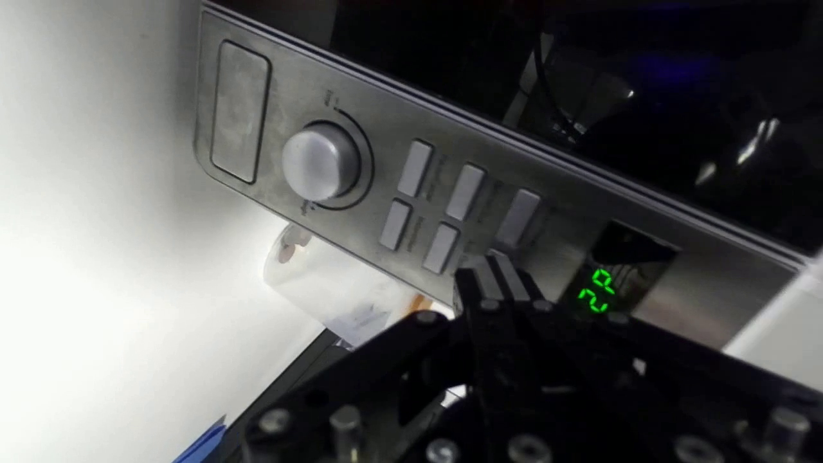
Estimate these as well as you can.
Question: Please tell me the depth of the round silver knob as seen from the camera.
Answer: It's roughly 7.8 inches from the lens.

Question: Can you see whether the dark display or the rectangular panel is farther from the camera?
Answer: I'd go with the rectangular panel.

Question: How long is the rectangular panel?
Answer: Probably 2.5 inches.

